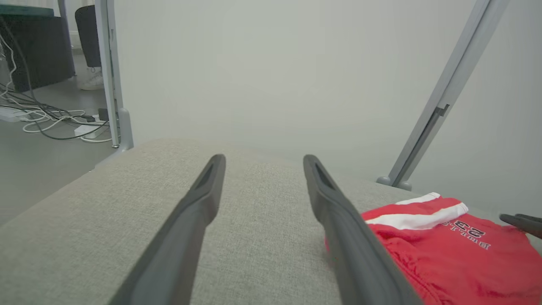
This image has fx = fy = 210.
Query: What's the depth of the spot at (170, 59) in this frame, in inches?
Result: 25.9 in
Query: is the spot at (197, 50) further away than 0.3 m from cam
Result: yes
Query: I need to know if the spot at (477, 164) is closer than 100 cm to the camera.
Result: yes
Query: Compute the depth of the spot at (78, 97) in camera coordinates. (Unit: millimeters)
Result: 1490 mm
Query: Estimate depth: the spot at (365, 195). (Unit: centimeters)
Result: 34.2 cm
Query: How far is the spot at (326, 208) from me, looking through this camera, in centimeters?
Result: 7.7 cm
